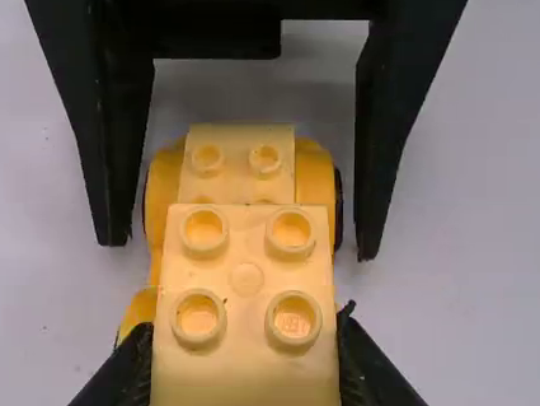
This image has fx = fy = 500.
Which one is more distant from the lens: the point at (8, 159) or the yellow brick @ (245, 278)?
(a) the point at (8, 159)
(b) the yellow brick @ (245, 278)
Answer:
a
Ranking the point at (178, 124) and the point at (327, 195) by distance from the camera, which comes out farther?
(a) the point at (327, 195)
(b) the point at (178, 124)
Answer:
b
Estimate the camera's range to the point at (526, 35).
(a) 22.0 cm
(b) 10.9 cm
(c) 89.1 cm
(d) 44.2 cm
Answer:
a
Camera distance of the point at (196, 393)?
(a) 5.0 cm
(b) 8.2 cm
Answer:
b
